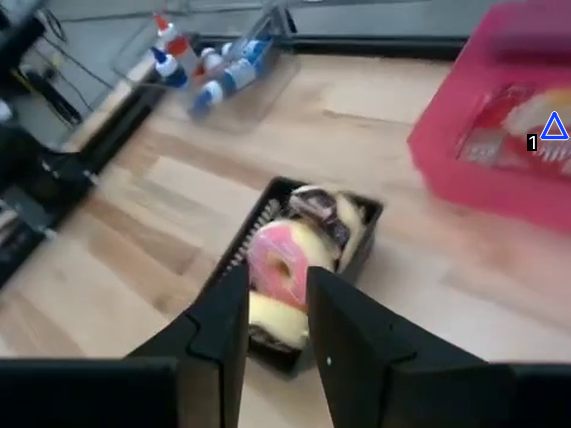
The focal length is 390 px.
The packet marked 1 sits 36.2 centimetres from the gripper's fingertips.
